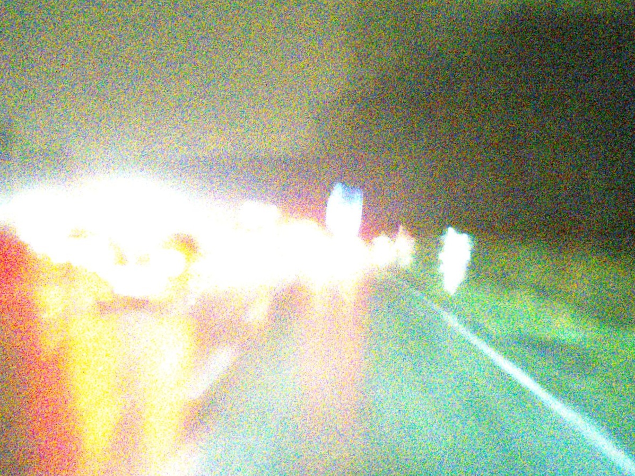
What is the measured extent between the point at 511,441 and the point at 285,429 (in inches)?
67.8

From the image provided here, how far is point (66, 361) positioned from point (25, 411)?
267 cm

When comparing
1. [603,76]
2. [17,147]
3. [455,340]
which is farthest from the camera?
[603,76]

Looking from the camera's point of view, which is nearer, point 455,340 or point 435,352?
point 435,352

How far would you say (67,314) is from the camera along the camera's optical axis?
14.3 meters

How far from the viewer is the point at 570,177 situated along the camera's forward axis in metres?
26.5

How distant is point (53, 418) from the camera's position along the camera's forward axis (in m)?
7.14

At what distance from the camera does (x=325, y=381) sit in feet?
28.5

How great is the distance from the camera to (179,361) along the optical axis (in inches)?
391

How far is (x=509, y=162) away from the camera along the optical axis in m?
36.7

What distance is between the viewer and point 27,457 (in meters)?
5.93

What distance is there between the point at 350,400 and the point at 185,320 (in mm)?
7081

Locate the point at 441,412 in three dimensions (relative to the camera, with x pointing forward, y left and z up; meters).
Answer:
(7.32, -1.07, -1.43)

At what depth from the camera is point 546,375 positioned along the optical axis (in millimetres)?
9061

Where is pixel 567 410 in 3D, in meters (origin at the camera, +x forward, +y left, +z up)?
(7.37, -2.18, -1.44)

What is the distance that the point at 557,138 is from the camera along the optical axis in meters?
26.1

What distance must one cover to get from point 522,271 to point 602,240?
547 centimetres

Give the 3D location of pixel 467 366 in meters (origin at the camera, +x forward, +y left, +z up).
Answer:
(9.79, -1.73, -1.41)

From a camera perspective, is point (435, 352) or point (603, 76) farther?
point (603, 76)

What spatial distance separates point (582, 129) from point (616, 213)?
8446mm

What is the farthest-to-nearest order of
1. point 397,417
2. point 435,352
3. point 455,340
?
point 455,340
point 435,352
point 397,417

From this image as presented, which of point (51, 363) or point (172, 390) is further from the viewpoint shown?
point (51, 363)

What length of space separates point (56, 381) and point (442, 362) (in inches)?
165
